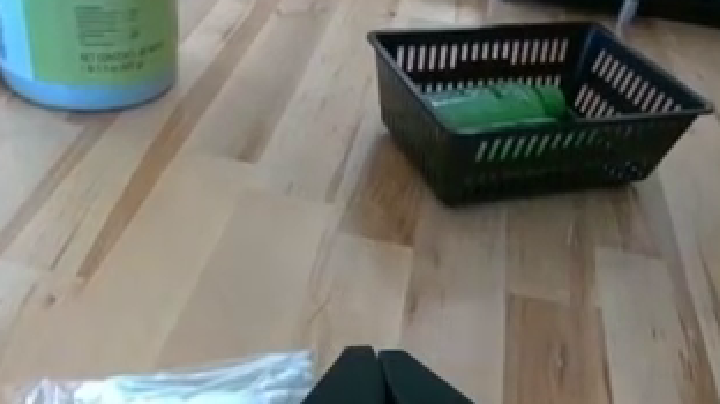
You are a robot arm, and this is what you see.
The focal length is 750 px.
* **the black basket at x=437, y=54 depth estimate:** 0.436 meters
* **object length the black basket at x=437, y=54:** 0.170 meters
